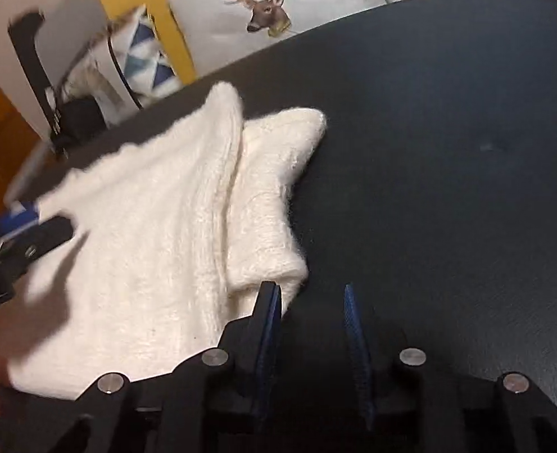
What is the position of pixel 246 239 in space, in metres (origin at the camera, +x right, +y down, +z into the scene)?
(-0.015, 0.006, 0.165)

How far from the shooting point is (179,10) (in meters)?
0.74

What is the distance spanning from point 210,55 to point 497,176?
0.79 meters

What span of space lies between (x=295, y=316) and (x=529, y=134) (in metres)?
0.16

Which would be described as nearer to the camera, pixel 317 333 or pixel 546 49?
pixel 317 333

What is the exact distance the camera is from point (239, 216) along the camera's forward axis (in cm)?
17.8

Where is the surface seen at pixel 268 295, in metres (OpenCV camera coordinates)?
(-0.003, 0.022, 0.111)

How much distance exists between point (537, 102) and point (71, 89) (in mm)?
1127

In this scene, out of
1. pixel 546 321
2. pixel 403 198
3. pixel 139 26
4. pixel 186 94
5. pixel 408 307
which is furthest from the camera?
pixel 139 26

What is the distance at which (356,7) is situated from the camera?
25.83 inches

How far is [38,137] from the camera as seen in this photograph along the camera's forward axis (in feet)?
4.70

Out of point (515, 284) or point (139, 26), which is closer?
point (515, 284)

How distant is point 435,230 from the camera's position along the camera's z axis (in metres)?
0.15

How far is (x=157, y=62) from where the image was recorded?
0.81 m

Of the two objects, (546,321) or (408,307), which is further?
(408,307)

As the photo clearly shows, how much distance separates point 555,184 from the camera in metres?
0.13

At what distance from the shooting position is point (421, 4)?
305 millimetres

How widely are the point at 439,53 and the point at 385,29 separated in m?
0.09

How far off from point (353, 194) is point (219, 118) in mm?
126

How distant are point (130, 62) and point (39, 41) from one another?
547 mm

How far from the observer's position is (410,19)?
0.29 meters

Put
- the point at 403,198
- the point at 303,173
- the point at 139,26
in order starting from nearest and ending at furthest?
the point at 403,198, the point at 303,173, the point at 139,26

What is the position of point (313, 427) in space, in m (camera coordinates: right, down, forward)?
(0.012, 0.078, 0.118)
